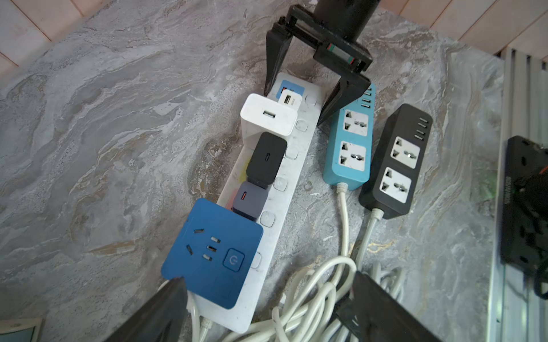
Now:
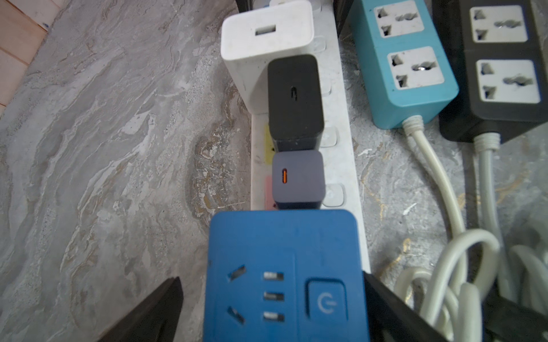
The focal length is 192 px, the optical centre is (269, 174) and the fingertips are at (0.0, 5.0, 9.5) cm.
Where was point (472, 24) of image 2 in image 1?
[393, 146]
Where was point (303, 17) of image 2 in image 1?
[290, 119]
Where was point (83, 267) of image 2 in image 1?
[90, 198]
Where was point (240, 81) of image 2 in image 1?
[245, 129]
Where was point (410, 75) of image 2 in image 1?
[348, 158]
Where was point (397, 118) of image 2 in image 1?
[335, 181]
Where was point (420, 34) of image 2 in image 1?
[363, 137]
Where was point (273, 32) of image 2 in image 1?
[272, 117]
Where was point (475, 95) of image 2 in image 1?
[377, 185]
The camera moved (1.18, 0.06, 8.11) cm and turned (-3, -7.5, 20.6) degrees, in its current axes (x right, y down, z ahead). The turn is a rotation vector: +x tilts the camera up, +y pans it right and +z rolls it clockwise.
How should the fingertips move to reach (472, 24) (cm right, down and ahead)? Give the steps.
Match in image 1: (393, 146)
Lens distortion: small
With the camera's turn undone = (393, 146) rotated by (3, 7.5, -20.6) degrees = (411, 81)
Parallax in x = 411 − 472 = -61 px
Pixels from centre = 411 − 269 = 142 px
Depth = (focal length × move right − pixels from centre × move ahead) ÷ parallax = (192 × 1.18 − 142 × 8.11) ÷ (-61) = (226.56 − 1151.62) ÷ (-61) = -925.06 ÷ (-61) = 15.2 cm
Right of the camera ≈ 16.1 cm
Down from the camera ≈ -11.1 cm
From the fingertips = (right, down, depth) − fingertips = (16.1, -11.1, 15.2) − (0.0, 5.0, 9.5) = (16.1, -16.1, 5.7) cm
Between the fingers? no
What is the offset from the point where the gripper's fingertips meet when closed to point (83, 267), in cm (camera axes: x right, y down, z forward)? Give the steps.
Match in image 1: (90, 198)
Lens distortion: small
With the camera's turn undone = (90, 198) rotated by (3, 7.5, -20.6) degrees = (149, 237)
Parallax in x = 149 − 83 = 66 px
Pixels from centre = 149 − 269 = -120 px
Depth = (focal length × move right − pixels from centre × move ahead) ÷ parallax = (192 × 1.18 − (-120) × 8.11) ÷ 66 = (226.56 − (-973.2)) ÷ 66 = 1199.76 ÷ 66 = 18.2 cm
Right of the camera ≈ -17.6 cm
Down from the camera ≈ 8.3 cm
From the fingertips = (right, down, depth) − fingertips = (-17.6, 8.3, 18.2) − (0.0, 5.0, 9.5) = (-17.6, 3.3, 8.7) cm
Between the fingers? no
